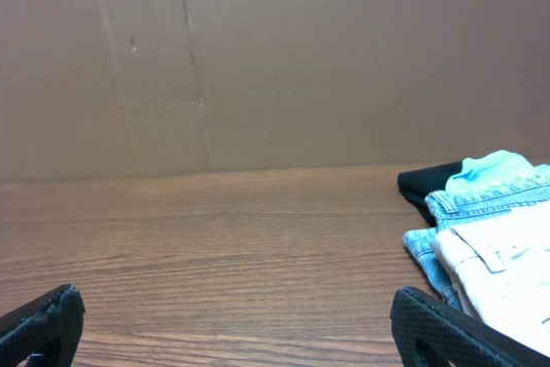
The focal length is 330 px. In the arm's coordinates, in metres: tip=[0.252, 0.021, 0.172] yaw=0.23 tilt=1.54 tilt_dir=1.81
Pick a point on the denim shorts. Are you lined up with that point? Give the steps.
Denim shorts: at (487, 200)
Spot straight below the gripper: below the image
Error right in the image ≈ 0.265 m
Error up in the image ≈ 0.252 m
Image right, in the arm's axes = (cos(yaw), sin(yaw)) = (cos(0.23), sin(0.23)) = (0.974, 0.228)
Image up, in the arm's axes = (-sin(yaw), cos(yaw)) = (-0.228, 0.974)
Move = error right × image right + error up × image up = 0.265 × (0.974, 0.228) + 0.252 × (-0.228, 0.974) = (0.201, 0.306) m
New position = tip + move = (0.252, 0.021) + (0.201, 0.306) = (0.453, 0.327) m
Distance to move = √(0.201² + 0.306²) = 0.366 m
Lined up (within 0.02 m)? 0.366 ≥ 0.02, so no
